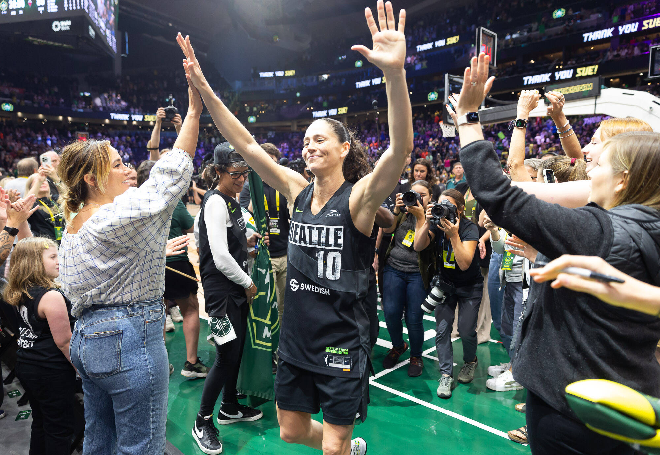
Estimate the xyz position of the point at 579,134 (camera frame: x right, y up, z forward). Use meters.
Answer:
(10.72, 4.00, 16.95)

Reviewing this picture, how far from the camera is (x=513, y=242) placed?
1.74 meters

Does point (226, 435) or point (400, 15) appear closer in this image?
point (400, 15)

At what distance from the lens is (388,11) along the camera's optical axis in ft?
4.60

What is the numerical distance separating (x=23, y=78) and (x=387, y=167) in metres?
32.2

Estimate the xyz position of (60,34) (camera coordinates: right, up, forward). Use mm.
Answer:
(-13333, 9533, 19516)

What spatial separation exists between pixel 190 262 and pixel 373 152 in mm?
21185

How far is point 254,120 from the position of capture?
1260 inches

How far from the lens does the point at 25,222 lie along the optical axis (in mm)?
2832

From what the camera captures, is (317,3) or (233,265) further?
(317,3)

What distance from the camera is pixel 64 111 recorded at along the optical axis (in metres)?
24.9

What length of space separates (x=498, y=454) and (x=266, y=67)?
35.8 meters

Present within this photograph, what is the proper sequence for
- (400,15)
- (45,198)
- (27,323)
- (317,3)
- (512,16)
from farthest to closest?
(317,3)
(512,16)
(45,198)
(27,323)
(400,15)

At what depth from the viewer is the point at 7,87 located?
77.8 feet

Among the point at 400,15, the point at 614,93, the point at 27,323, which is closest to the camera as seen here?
the point at 400,15

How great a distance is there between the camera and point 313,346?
1.84m

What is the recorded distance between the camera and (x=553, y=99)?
219cm

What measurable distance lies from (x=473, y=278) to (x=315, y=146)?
2243 mm

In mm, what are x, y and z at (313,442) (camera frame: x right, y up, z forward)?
(-87, -1144, 2098)

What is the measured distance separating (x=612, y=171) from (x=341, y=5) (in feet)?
101

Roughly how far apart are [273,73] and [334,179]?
3325 centimetres

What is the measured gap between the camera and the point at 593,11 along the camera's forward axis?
19406 millimetres
